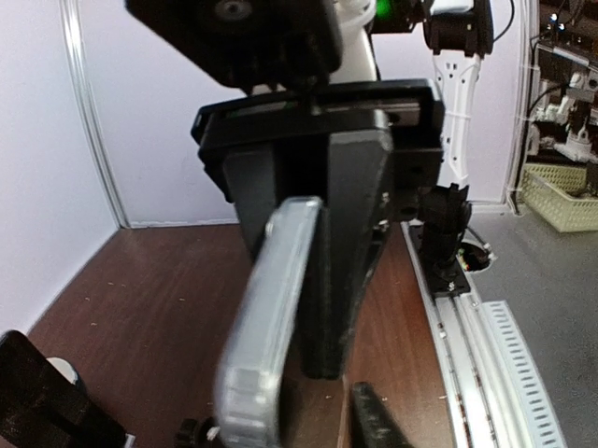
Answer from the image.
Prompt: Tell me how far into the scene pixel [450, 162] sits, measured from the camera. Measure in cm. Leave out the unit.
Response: 40.0

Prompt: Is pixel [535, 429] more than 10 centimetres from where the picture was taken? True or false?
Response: true

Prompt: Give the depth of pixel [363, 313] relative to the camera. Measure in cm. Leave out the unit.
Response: 43.6

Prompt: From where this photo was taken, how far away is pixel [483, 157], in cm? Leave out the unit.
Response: 61.3

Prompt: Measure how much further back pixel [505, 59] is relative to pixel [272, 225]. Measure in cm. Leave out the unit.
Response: 41.1

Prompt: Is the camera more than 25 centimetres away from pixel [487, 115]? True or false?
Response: true

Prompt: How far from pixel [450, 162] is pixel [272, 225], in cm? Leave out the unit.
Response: 39.3

